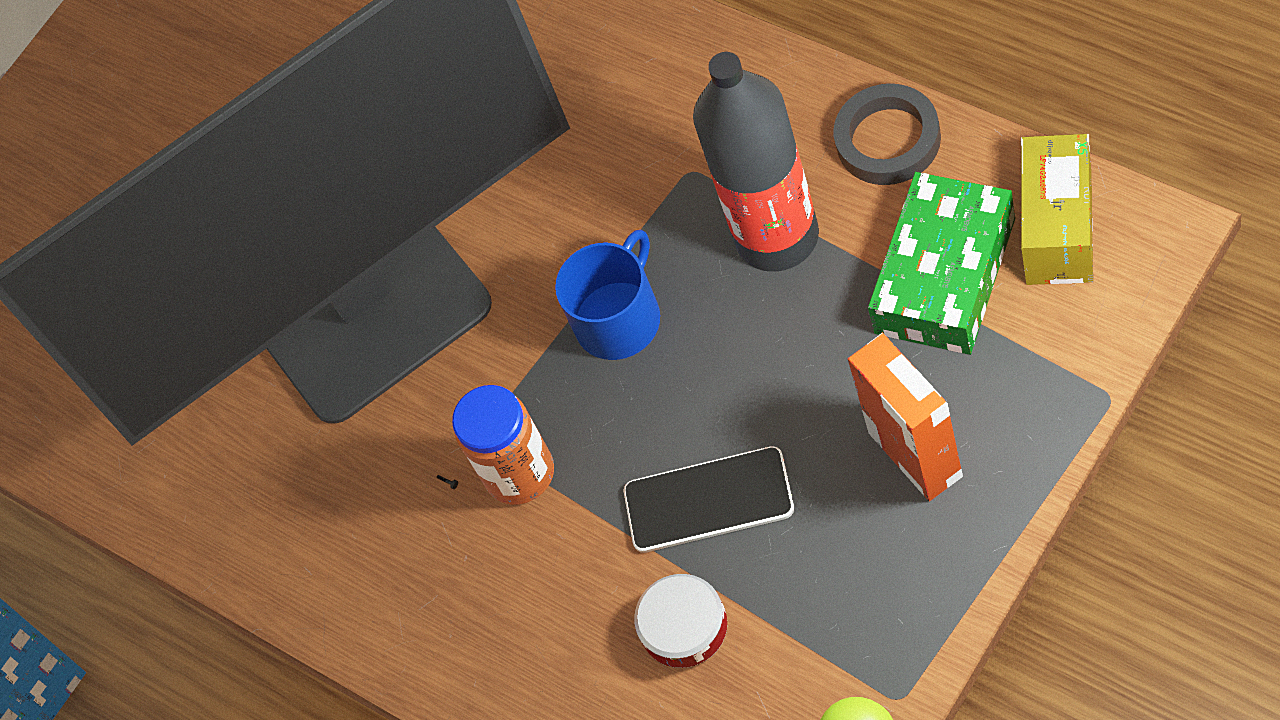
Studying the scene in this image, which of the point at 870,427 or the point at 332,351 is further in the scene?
the point at 332,351

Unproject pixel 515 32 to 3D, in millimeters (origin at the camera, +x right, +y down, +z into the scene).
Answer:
(-121, -318, 2379)

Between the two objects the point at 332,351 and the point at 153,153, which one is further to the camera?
the point at 153,153

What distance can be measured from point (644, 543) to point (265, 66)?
2.503ft

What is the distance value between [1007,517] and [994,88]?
1.229m

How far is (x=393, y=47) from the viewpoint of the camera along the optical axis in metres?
2.287

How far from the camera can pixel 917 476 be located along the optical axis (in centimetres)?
232.1

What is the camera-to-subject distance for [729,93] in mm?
2265

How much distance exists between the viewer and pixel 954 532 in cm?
233.1

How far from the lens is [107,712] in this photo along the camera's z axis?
3262 millimetres

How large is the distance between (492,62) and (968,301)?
518 mm

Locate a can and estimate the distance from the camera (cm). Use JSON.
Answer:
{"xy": [681, 620], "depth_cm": 230.9}

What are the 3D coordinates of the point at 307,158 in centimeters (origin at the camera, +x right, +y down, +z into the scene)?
(-31.5, -19.1, 232.5)

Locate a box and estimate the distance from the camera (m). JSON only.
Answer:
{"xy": [942, 262], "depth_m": 2.402}

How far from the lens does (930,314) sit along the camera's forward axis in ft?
7.802

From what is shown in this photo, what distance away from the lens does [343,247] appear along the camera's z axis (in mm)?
2455

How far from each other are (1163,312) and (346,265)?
81.4 cm

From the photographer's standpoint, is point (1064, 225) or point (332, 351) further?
point (332, 351)

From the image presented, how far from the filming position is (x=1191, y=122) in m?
3.336
